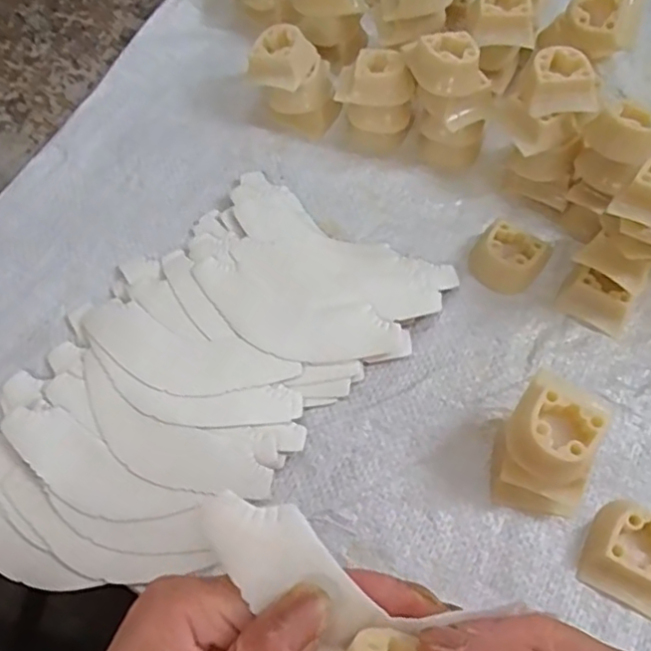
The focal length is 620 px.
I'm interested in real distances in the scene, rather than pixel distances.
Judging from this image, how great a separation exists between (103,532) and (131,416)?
54 millimetres

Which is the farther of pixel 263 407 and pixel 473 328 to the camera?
pixel 473 328

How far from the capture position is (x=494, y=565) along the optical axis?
28.8cm

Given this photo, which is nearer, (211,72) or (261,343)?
(261,343)

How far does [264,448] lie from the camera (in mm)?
299

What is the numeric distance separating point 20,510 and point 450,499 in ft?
0.667

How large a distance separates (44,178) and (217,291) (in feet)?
0.459

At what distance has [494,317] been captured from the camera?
1.135ft

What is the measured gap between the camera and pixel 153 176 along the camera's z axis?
38.8cm

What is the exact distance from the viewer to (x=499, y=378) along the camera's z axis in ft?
1.075

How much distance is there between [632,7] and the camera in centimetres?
38.4

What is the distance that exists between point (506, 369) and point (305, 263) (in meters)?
0.124

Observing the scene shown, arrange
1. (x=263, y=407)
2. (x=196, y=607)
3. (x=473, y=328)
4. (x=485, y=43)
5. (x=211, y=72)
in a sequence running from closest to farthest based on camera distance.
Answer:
(x=196, y=607) → (x=263, y=407) → (x=473, y=328) → (x=485, y=43) → (x=211, y=72)

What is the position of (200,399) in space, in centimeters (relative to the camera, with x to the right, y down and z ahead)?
(-6.2, 3.7, 30.9)

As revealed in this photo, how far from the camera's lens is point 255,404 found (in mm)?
310

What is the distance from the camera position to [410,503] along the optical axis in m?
0.300

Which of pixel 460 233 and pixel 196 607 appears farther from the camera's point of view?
pixel 460 233

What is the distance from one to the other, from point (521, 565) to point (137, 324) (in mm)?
225

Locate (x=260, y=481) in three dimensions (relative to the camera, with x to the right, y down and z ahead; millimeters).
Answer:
(-31, 73, 292)

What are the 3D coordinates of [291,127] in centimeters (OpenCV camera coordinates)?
(-2.2, -12.8, 40.4)

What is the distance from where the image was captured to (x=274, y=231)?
1.190ft

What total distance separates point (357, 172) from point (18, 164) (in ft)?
0.698

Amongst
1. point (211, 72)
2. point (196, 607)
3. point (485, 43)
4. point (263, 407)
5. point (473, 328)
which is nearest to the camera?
point (196, 607)
